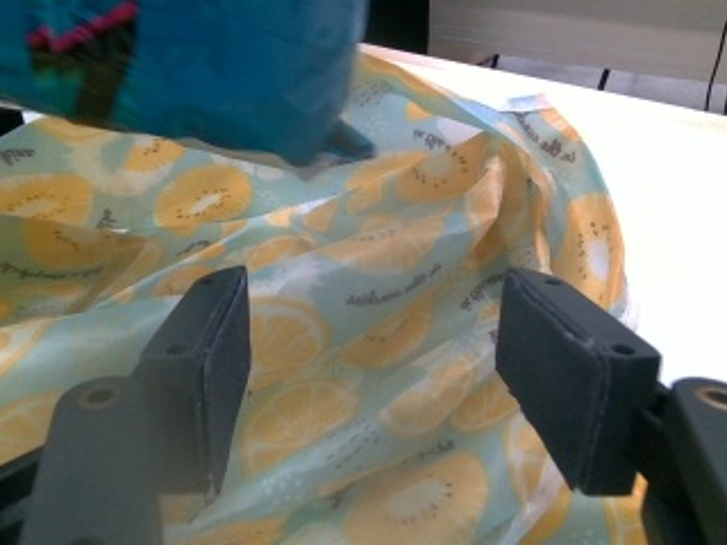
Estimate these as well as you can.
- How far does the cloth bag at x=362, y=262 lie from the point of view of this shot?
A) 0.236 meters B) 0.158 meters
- B)
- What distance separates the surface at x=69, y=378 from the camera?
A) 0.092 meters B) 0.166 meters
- A)
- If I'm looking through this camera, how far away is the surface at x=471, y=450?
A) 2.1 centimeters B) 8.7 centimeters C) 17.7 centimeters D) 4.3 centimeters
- C)
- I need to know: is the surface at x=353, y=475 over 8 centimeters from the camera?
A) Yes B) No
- A)
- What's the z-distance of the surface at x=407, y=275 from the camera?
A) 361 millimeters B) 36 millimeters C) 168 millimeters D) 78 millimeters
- C)
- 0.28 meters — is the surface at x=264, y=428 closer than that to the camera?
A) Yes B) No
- A)
